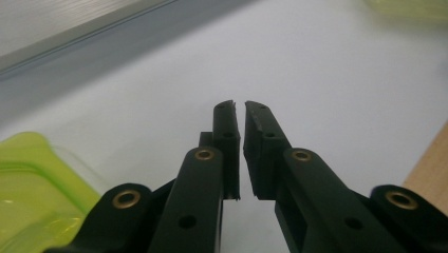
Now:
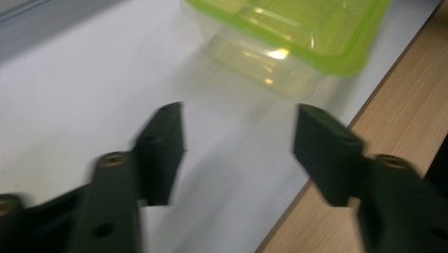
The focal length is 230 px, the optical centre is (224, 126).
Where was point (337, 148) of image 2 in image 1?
on the gripper
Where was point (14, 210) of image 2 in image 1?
on the gripper
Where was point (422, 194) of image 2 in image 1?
on the gripper
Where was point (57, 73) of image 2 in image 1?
[139, 98]
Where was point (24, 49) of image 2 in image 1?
[108, 69]
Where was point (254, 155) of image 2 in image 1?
hidden
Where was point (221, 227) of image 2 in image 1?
out of view
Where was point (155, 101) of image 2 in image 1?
hidden
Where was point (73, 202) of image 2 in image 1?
on the gripper
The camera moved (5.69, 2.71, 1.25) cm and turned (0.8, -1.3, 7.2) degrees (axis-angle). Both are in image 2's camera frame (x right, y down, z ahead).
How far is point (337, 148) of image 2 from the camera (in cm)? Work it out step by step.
In image 1: it moves with the camera, so can't triangulate
Depth by eye ≈ 7.8 cm
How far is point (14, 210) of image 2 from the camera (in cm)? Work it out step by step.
In image 1: it moves with the camera, so can't triangulate
Depth by eye ≈ 5.6 cm
